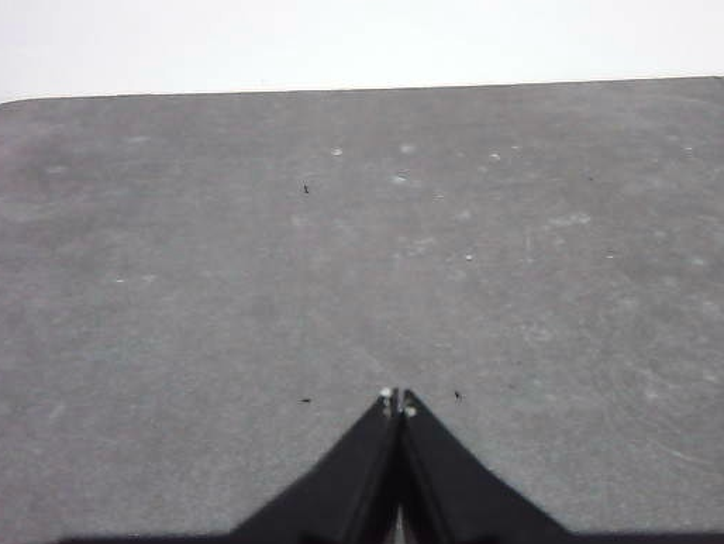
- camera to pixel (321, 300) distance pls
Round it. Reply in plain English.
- The z-distance from the camera to pixel (321, 300) is 39 centimetres.
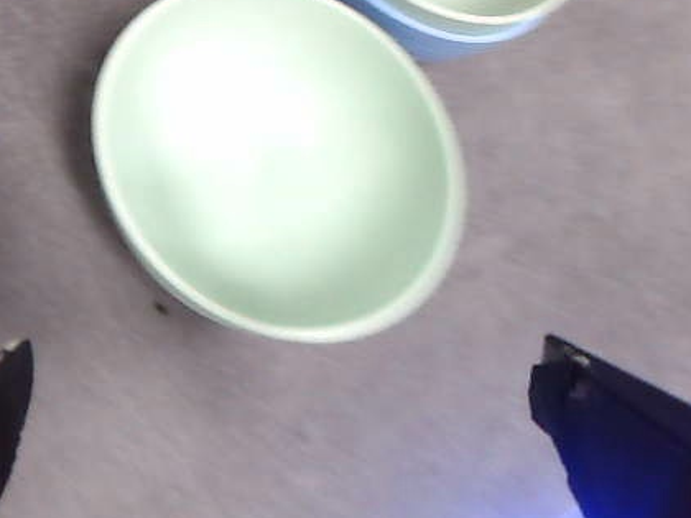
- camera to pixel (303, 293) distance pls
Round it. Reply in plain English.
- The z-distance from the camera to pixel (303, 293) is 29 centimetres.
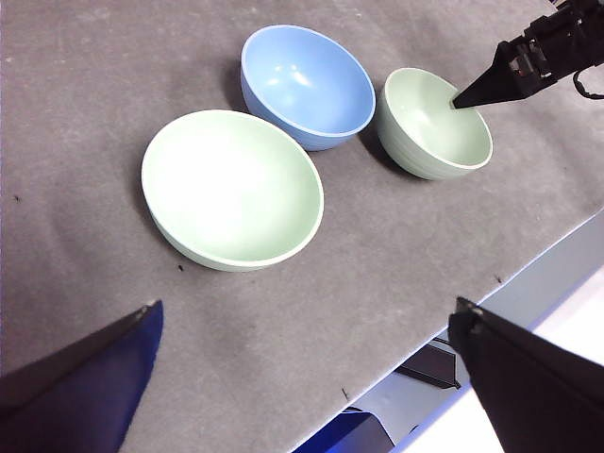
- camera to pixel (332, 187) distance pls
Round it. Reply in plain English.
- The z-distance from the camera to pixel (332, 187) is 44 centimetres.
